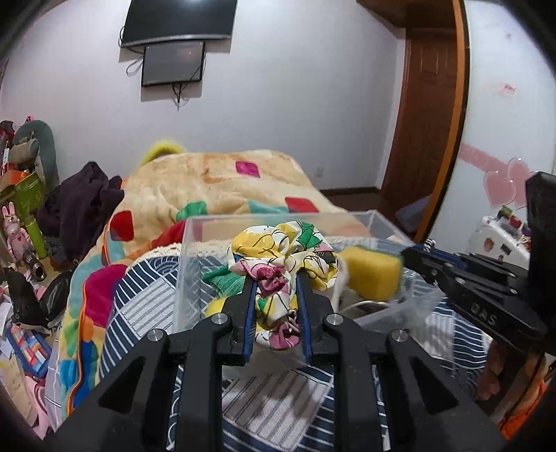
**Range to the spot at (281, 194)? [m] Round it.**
Approximately 0.64 m.

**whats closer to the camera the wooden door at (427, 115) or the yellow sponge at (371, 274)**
The yellow sponge.

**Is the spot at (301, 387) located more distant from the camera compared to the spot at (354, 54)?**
No.

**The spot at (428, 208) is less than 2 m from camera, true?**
Yes.

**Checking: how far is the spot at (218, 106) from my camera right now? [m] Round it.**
Approximately 1.25 m.

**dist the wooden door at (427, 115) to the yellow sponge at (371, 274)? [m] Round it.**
Approximately 2.13 m.

